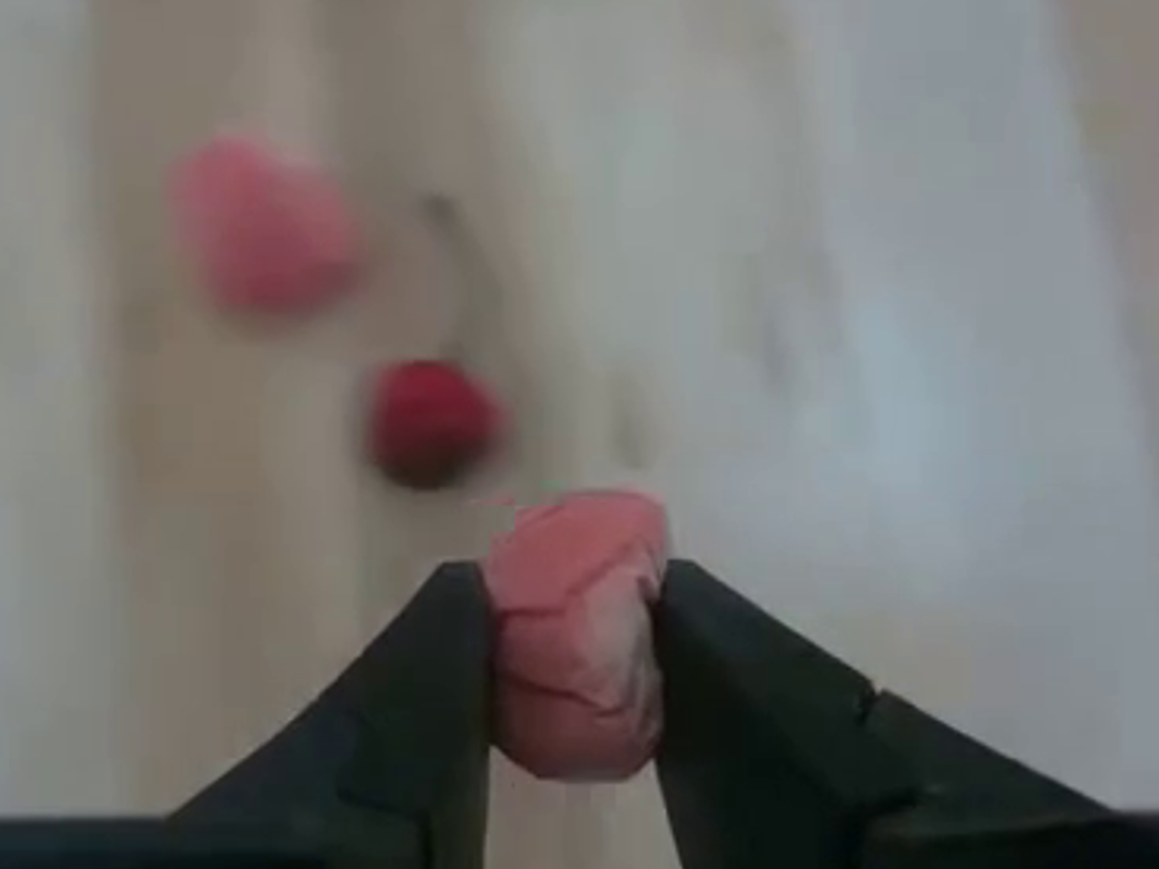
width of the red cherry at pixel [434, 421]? 0.021 m
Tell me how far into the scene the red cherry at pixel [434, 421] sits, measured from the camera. 0.164 m
